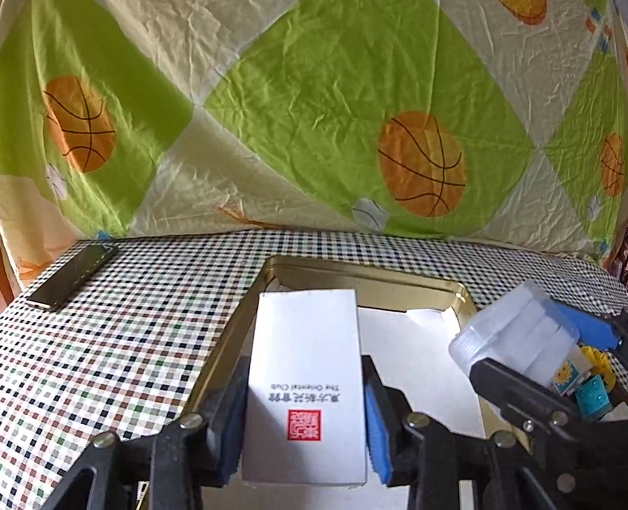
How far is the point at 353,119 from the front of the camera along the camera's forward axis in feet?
1.197

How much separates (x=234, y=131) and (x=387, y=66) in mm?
222

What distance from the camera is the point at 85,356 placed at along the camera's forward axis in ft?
0.660

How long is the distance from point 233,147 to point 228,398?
367mm

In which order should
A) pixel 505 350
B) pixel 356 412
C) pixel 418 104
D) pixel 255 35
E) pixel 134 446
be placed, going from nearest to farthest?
pixel 134 446, pixel 356 412, pixel 505 350, pixel 255 35, pixel 418 104

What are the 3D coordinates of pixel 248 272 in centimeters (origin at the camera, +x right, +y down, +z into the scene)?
(-8.0, 2.0, 35.6)

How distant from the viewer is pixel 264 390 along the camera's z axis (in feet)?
0.302

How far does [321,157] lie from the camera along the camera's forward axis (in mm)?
392

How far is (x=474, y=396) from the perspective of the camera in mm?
195

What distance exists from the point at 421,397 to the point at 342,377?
141 mm

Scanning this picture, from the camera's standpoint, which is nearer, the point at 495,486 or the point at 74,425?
the point at 495,486

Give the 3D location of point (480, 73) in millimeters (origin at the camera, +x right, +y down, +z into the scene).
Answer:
(249, -281, 337)

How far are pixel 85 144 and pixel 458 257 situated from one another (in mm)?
596

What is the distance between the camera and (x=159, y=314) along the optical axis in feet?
0.880

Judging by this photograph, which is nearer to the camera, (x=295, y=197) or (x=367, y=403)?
(x=367, y=403)

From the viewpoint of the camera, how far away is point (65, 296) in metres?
0.270

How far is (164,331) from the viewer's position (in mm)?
248

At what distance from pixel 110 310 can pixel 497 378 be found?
33.8cm

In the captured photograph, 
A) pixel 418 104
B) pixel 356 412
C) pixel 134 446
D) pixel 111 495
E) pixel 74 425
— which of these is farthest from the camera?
pixel 418 104

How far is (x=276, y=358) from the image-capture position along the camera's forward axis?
10.0 centimetres

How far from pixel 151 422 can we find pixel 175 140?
35.2cm

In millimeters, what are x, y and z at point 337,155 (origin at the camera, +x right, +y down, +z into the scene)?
(33, -136, 389)
